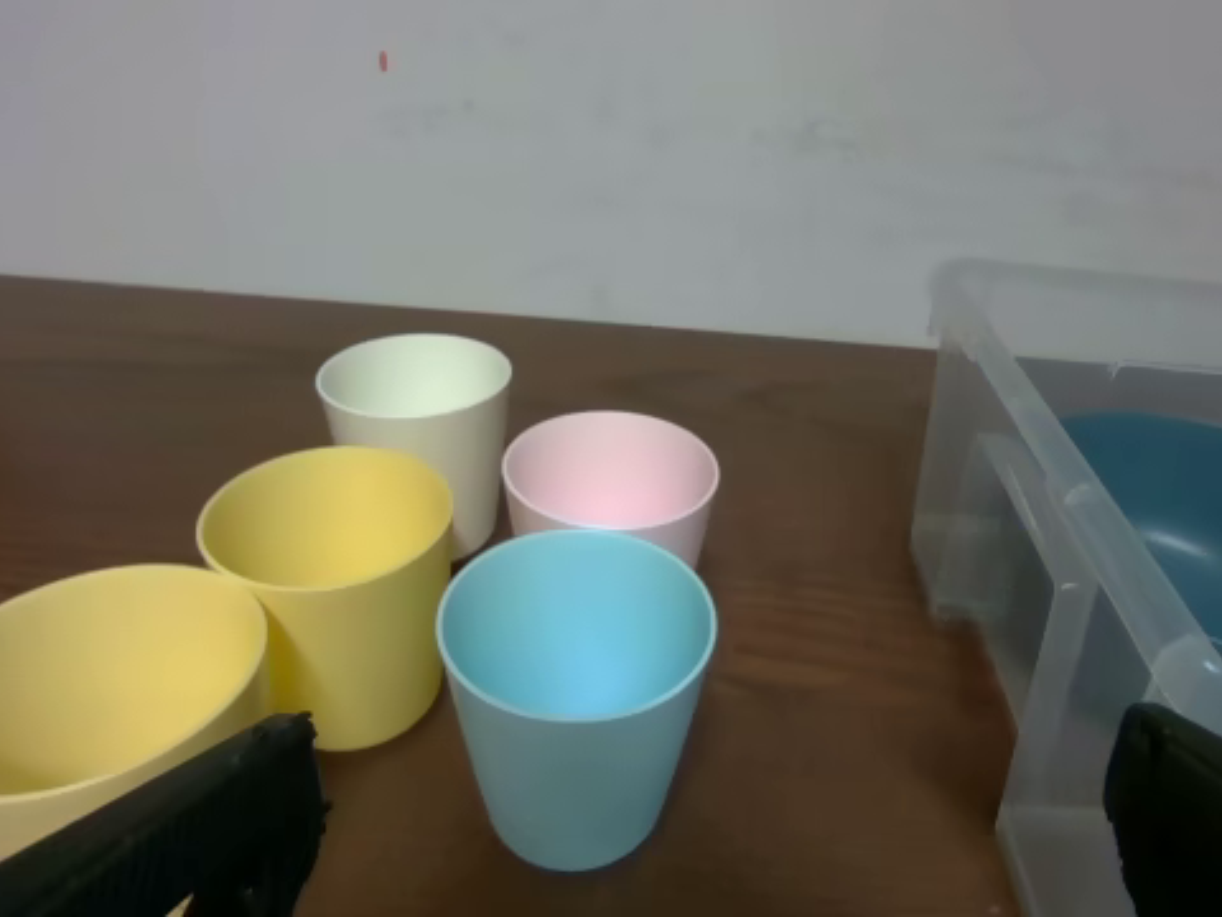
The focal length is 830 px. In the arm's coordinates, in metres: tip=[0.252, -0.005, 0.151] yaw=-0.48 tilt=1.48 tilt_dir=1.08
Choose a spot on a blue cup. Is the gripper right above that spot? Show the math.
Blue cup: pixel (576, 612)
Going straight down, the gripper lands: below the picture
Error right in the picture ~ -0.028 m
Error up in the picture ~ 0.147 m
Picture right, in the arm's axes = (cos(yaw), sin(yaw)) = (cos(-0.48), sin(-0.48)) = (0.887, -0.462)
Picture up, in the arm's axes = (-sin(yaw), cos(yaw)) = (0.462, 0.887)
Move = error right * picture right + error up * picture up = -0.028 * (0.887, -0.462) + 0.147 * (0.462, 0.887) = (0.043, 0.143) m
New position = tip + move = (0.252, -0.005) + (0.043, 0.143) = (0.295, 0.138) m
Distance to move = sqrt(0.043**2 + 0.143**2) = 0.149 m
Lined up (within 0.02 m)? 0.149 >= 0.02, so no
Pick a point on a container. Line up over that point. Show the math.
Container: pixel (1067, 627)
Going straight down, the gripper lands: below the picture
Error right in the picture ~ 0.114 m
Error up in the picture ~ 0.111 m
Picture right, in the arm's axes = (cos(yaw), sin(yaw)) = (cos(-0.48), sin(-0.48)) = (0.887, -0.462)
Picture up, in the arm's axes = (-sin(yaw), cos(yaw)) = (0.462, 0.887)
Move = error right * picture right + error up * picture up = 0.114 * (0.887, -0.462) + 0.111 * (0.462, 0.887) = (0.152, 0.046) m
New position = tip + move = (0.252, -0.005) + (0.152, 0.046) = (0.404, 0.041) m
Distance to move = sqrt(0.152**2 + 0.046**2) = 0.159 m
Lined up to begin with (within 0.02 m)? 0.159 >= 0.02, so no
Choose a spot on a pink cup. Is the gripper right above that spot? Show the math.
Pink cup: pixel (604, 469)
Going straight down, the gripper lands: below the picture
Error right in the picture ~ -0.028 m
Error up in the picture ~ 0.248 m
Picture right, in the arm's axes = (cos(yaw), sin(yaw)) = (cos(-0.48), sin(-0.48)) = (0.887, -0.462)
Picture up, in the arm's axes = (-sin(yaw), cos(yaw)) = (0.462, 0.887)
Move = error right * picture right + error up * picture up = -0.028 * (0.887, -0.462) + 0.248 * (0.462, 0.887) = (0.090, 0.233) m
New position = tip + move = (0.252, -0.005) + (0.090, 0.233) = (0.342, 0.228) m
Distance to move = sqrt(0.090**2 + 0.233**2) = 0.250 m
Lined up (within 0.02 m)? 0.250 >= 0.02, so no
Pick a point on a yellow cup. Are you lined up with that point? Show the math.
Yellow cup: pixel (322, 526)
Going straight down, the gripper lands: below the picture
Error right in the picture ~ -0.130 m
Error up in the picture ~ 0.191 m
Picture right, in the arm's axes = (cos(yaw), sin(yaw)) = (cos(-0.48), sin(-0.48)) = (0.887, -0.462)
Picture up, in the arm's axes = (-sin(yaw), cos(yaw)) = (0.462, 0.887)
Move = error right * picture right + error up * picture up = -0.130 * (0.887, -0.462) + 0.191 * (0.462, 0.887) = (-0.027, 0.229) m
New position = tip + move = (0.252, -0.005) + (-0.027, 0.229) = (0.225, 0.224) m
Distance to move = sqrt((-0.027)**2 + 0.229**2) = 0.231 m
Lined up (within 0.02 m)? 0.231 >= 0.02, so no
